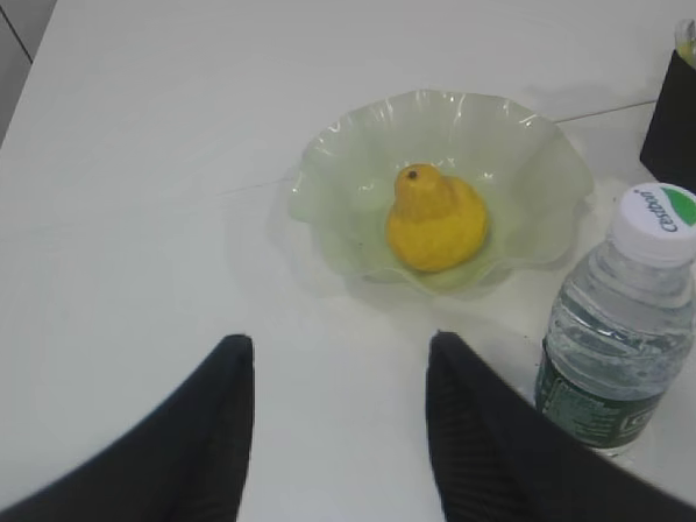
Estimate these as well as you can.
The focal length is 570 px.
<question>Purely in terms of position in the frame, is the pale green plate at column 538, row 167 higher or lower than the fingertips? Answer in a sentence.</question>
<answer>The pale green plate at column 538, row 167 is higher in the frame.</answer>
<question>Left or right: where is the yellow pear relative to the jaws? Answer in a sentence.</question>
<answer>Pretty sure it's right.</answer>
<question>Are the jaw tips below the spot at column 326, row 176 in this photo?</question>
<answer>Yes.</answer>
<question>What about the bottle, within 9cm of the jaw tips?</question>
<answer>No</answer>
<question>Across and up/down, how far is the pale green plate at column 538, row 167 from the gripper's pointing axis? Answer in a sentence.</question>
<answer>It's 16cm right and 5cm down.</answer>
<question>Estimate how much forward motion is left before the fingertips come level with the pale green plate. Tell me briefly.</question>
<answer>The pale green plate: 34cm.</answer>
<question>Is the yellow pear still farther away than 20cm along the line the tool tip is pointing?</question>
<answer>Yes</answer>
